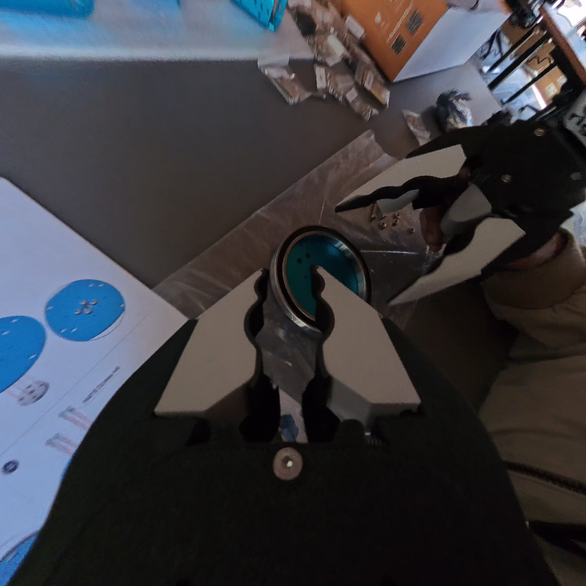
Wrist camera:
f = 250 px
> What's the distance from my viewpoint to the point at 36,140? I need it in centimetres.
about 15.3cm
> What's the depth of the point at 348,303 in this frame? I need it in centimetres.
about 10.2cm
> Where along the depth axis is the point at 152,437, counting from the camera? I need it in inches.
about 2.3in
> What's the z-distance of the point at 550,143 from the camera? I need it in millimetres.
about 174mm
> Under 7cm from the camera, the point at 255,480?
yes
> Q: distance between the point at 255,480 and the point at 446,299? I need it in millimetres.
about 303mm
